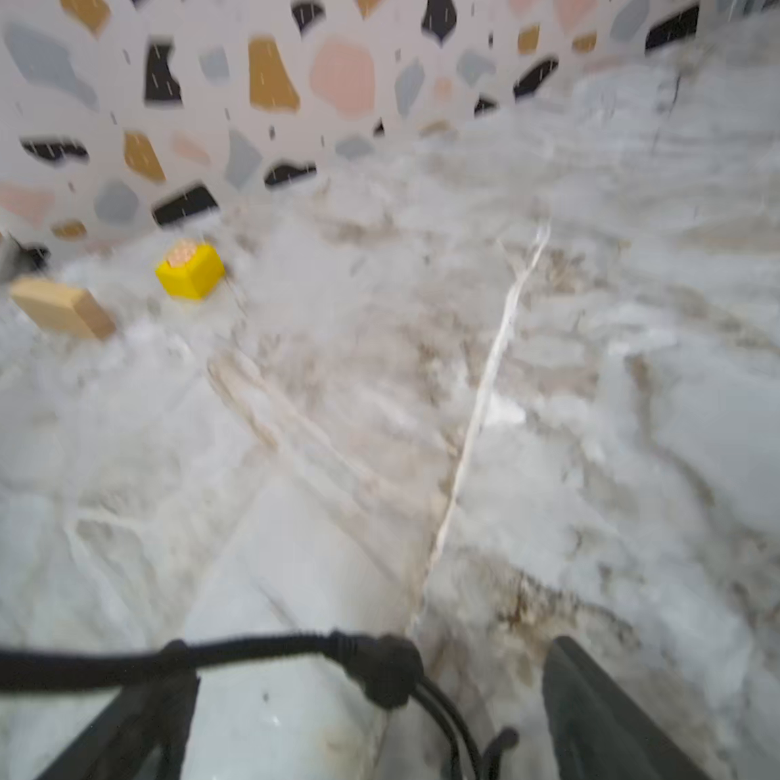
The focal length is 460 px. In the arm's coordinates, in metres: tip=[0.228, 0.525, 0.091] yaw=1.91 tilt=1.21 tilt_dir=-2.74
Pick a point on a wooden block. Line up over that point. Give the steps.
Wooden block: at (57, 306)
Spot straight below the gripper: (401, 722)
Offset right in the picture: about -0.189 m
Offset up in the picture: about 0.196 m
Picture right, in the arm's axes = (cos(yaw), sin(yaw)) = (cos(1.91), sin(1.91)) = (-0.333, 0.943)
Picture up, in the arm's axes = (-sin(yaw), cos(yaw)) = (-0.943, -0.333)
Move = offset right * picture right + offset up * picture up = -0.189 * (-0.333, 0.943) + 0.196 * (-0.943, -0.333) = (-0.122, -0.243) m
Goal = tip + move = (0.228, 0.525) + (-0.122, -0.243) = (0.106, 0.282) m
Length of the move = sqrt((-0.122)^2 + (-0.243)^2) = 0.272 m
Lined up to begin with (within 0.02 m)? 0.272 >= 0.02, so no
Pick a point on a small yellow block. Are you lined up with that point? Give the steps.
Small yellow block: at (192, 268)
Spot straight below the gripper: (401, 722)
Offset right in the picture: about -0.112 m
Offset up in the picture: about 0.220 m
Picture right, in the arm's axes = (cos(yaw), sin(yaw)) = (cos(1.91), sin(1.91)) = (-0.333, 0.943)
Picture up, in the arm's axes = (-sin(yaw), cos(yaw)) = (-0.943, -0.333)
Move = offset right * picture right + offset up * picture up = -0.112 * (-0.333, 0.943) + 0.220 * (-0.943, -0.333) = (-0.170, -0.179) m
Goal = tip + move = (0.228, 0.525) + (-0.170, -0.179) = (0.058, 0.346) m
Length of the move = sqrt((-0.170)^2 + (-0.179)^2) = 0.247 m
Lined up (within 0.02 m)? 0.247 >= 0.02, so no
